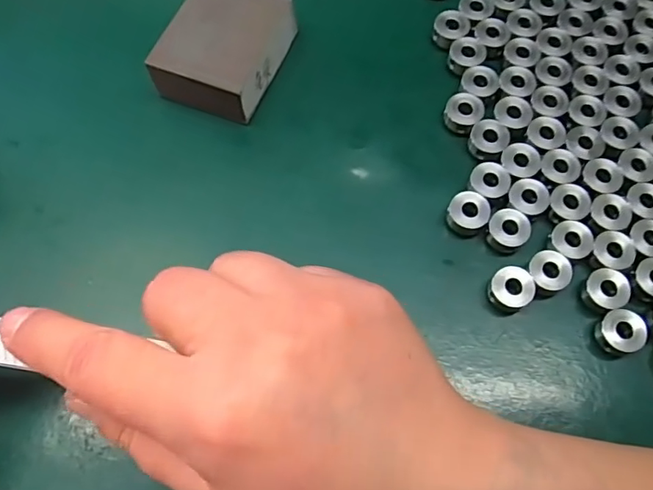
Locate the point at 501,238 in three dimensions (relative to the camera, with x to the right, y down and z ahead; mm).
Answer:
(83, -3, 243)

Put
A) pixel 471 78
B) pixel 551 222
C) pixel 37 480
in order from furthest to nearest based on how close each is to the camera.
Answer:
1. pixel 471 78
2. pixel 551 222
3. pixel 37 480

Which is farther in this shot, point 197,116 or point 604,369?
point 197,116

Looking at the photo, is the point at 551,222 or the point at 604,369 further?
the point at 551,222

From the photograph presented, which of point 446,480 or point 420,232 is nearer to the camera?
point 446,480

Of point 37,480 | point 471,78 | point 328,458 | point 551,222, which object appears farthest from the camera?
point 471,78

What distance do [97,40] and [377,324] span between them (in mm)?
255

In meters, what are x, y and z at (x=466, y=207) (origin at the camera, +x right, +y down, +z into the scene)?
(0.067, -0.018, 0.249)

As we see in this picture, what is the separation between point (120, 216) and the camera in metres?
0.265

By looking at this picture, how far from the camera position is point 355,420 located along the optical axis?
0.134 m

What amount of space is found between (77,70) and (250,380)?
0.244 metres

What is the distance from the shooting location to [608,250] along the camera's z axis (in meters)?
0.238

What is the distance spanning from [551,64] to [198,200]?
19.9 cm

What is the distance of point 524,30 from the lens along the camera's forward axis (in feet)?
0.952

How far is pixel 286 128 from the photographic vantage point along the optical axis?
27.9 centimetres

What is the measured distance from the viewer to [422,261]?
248 millimetres

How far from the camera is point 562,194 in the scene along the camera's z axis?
0.247 meters

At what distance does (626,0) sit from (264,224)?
0.799ft

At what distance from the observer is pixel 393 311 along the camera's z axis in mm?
152

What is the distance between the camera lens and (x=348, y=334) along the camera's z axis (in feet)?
0.461

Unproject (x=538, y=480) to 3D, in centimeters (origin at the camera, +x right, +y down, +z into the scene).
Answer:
(6.1, 6.8, 14.3)

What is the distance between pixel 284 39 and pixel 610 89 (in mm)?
175

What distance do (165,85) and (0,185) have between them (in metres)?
0.094
